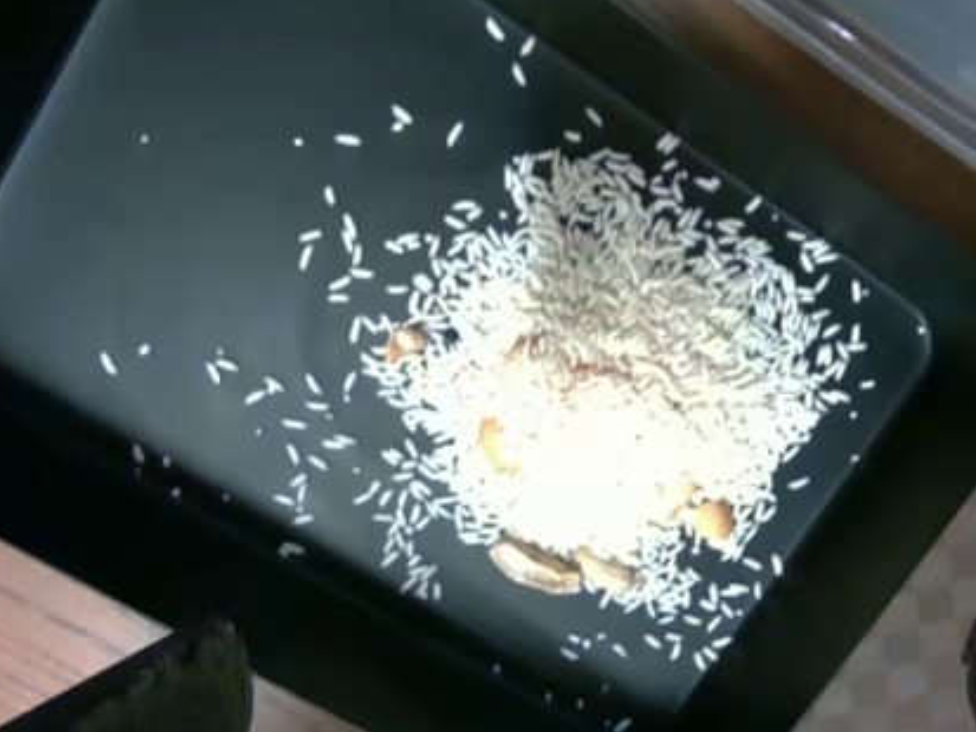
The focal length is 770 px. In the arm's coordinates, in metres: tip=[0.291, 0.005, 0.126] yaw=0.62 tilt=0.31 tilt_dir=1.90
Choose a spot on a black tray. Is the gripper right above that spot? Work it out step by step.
Black tray: pixel (12, 452)
Spot straight below the gripper: (560, 430)
Error right in the picture ≈ -0.149 m
Error up in the picture ≈ -0.003 m
Picture right, in the arm's axes = (cos(yaw), sin(yaw)) = (cos(0.62), sin(0.62)) = (0.814, 0.581)
Picture up, in the arm's axes = (-sin(yaw), cos(yaw)) = (-0.581, 0.814)
Move = error right · picture right + error up · picture up = -0.149 · (0.814, 0.581) + (-0.003) · (-0.581, 0.814) = (-0.120, -0.089) m
Goal = tip + move = (0.291, 0.005) + (-0.120, -0.089) = (0.171, -0.084) m
Length of the move = √((-0.120)² + (-0.089)²) = 0.149 m
Lined up (within 0.02 m)? 0.149 ≥ 0.02, so no
